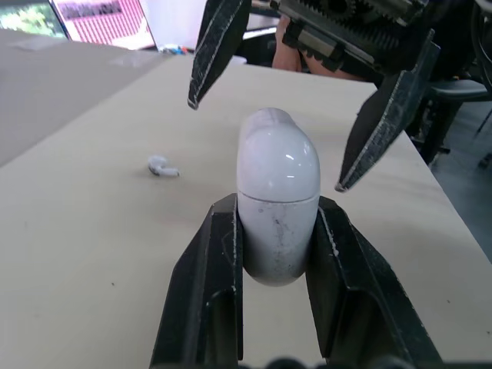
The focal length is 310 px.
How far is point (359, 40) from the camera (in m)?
0.133
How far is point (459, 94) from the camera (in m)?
0.802
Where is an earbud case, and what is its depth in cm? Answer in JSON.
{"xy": [277, 192], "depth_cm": 6.7}
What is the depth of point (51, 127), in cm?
29.9
